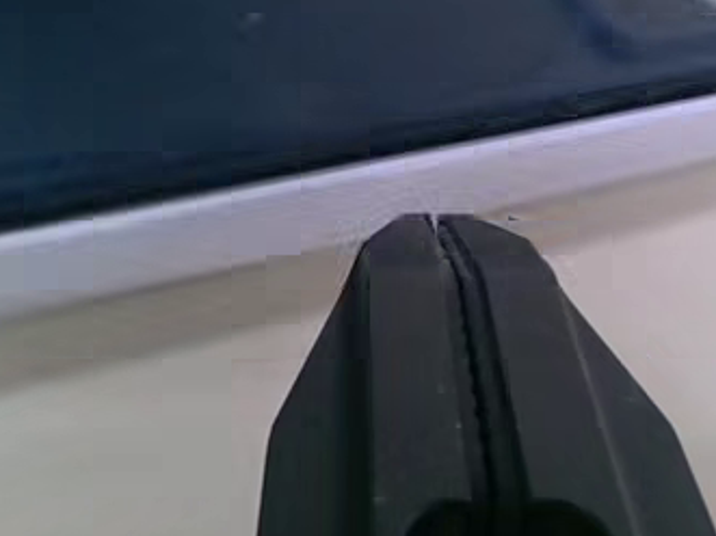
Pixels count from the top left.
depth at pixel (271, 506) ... 0.064 metres
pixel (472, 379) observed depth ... 0.069 metres
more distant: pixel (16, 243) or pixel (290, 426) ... pixel (16, 243)
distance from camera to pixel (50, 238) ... 0.112 metres
